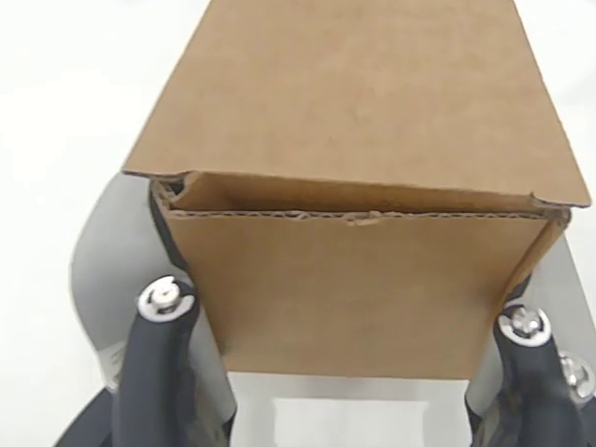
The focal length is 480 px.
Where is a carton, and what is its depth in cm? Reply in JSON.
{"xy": [352, 110], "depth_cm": 9.9}
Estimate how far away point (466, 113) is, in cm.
10.0
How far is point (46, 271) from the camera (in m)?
0.19
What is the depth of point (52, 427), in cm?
16.2
